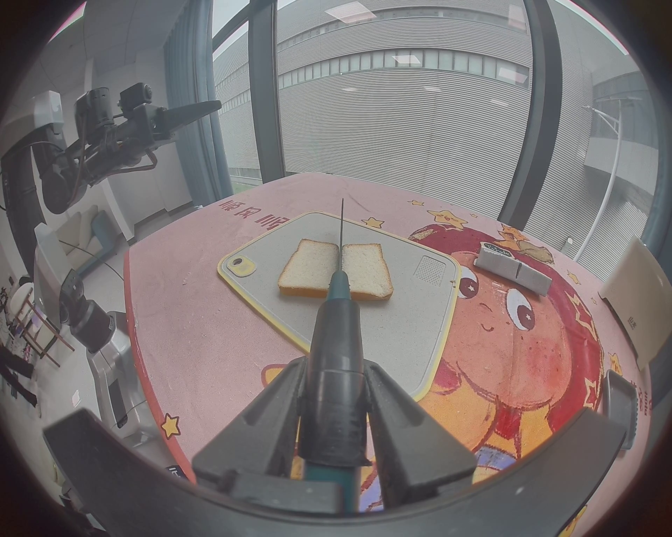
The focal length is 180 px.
I'd like to know which is nearer the camera: the surface at (305, 202) or the surface at (279, 173).
(1) the surface at (279, 173) (2) the surface at (305, 202)
2
Could you work out the distance between the surface at (305, 202) and the surface at (209, 167)?
(1) 84 cm (2) 20 cm (3) 41 cm (4) 174 cm
4
dist the surface at (279, 173) to the surface at (218, 183)?
(1) 41 cm (2) 71 cm
2
From the camera, how far is the surface at (218, 183)?
(1) 145 cm (2) 77 cm
1
Depth of the surface at (189, 136) from the viewer?
(1) 1315 cm (2) 129 cm (3) 607 cm (4) 280 cm
2
Depth order question: does the surface at (209, 167) come after the surface at (371, 187) going away from the camera?
(1) Yes (2) No
1
Determine the distance from the surface at (301, 205) to the surface at (371, 187).
(1) 10 cm (2) 5 cm (3) 44 cm (4) 21 cm
4
i need the depth for the surface at (301, 205)
(1) 124 cm (2) 19 cm (3) 36 cm (4) 66 cm
3
